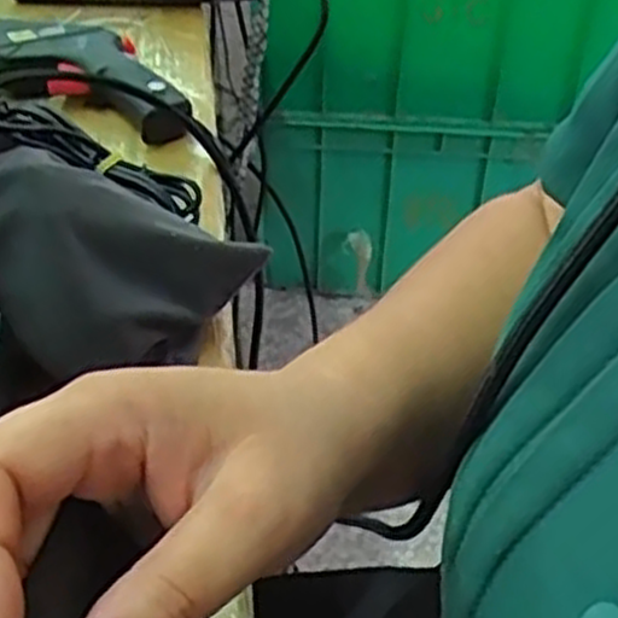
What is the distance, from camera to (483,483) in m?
0.250

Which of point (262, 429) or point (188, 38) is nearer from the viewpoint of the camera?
point (262, 429)

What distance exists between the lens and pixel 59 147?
1.545 feet

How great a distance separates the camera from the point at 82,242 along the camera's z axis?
421 millimetres

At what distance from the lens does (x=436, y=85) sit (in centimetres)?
136.6

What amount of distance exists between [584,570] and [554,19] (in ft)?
3.820

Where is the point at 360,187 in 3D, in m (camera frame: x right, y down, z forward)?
(0.082, -0.195, 1.522)

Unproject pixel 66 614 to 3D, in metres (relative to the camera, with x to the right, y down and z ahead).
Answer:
(-0.056, 0.071, 0.217)

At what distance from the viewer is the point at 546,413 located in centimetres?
24.1

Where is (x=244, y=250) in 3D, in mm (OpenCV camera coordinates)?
(-30, -28, 442)

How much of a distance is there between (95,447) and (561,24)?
1176mm

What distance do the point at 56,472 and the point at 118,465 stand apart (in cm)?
1.9

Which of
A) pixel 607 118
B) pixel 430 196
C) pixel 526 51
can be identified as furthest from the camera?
pixel 430 196

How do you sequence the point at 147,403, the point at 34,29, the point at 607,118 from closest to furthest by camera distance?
the point at 147,403
the point at 607,118
the point at 34,29

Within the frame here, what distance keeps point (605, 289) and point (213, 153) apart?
1.230 ft

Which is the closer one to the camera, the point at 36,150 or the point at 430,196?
the point at 36,150

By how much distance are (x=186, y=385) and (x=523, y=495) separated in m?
0.088

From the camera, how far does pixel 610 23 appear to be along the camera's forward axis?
1.241 meters

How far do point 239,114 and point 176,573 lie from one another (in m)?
0.616

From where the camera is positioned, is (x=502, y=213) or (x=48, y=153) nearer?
(x=502, y=213)

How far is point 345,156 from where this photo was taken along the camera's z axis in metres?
1.479

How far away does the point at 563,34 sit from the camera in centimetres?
126.8

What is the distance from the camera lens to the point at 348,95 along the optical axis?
54.72 inches
